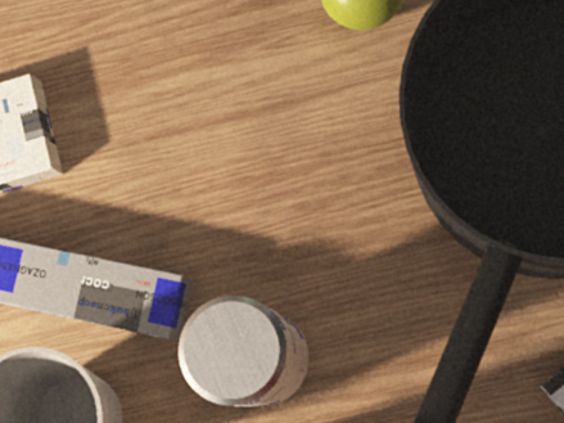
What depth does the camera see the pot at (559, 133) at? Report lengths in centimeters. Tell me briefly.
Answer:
About 86.5 centimetres.
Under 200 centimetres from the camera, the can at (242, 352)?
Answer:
yes
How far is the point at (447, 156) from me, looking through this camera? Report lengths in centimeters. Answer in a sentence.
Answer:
The depth is 87.3 centimetres.
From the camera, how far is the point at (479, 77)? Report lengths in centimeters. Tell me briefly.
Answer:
87.8 centimetres.
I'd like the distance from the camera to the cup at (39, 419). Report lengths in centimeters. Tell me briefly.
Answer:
88.3 centimetres.
